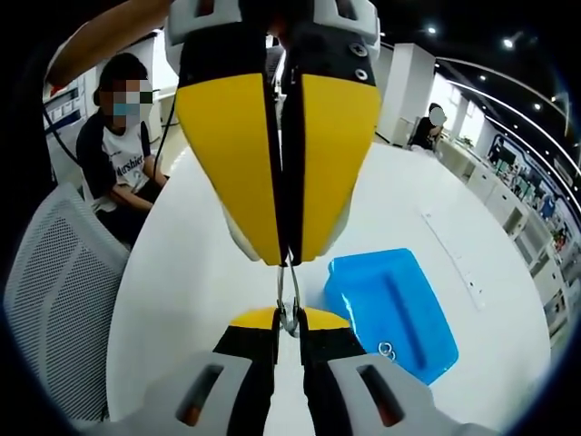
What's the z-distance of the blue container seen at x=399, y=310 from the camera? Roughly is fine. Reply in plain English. The blue container seen at x=399, y=310 sits 207 mm from the camera.
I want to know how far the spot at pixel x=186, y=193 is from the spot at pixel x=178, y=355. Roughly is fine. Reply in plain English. The segment joining the spot at pixel x=186, y=193 and the spot at pixel x=178, y=355 has a length of 292 mm.
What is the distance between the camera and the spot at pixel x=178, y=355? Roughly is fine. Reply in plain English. From where the picture was taken, the spot at pixel x=178, y=355 is about 139 mm away.
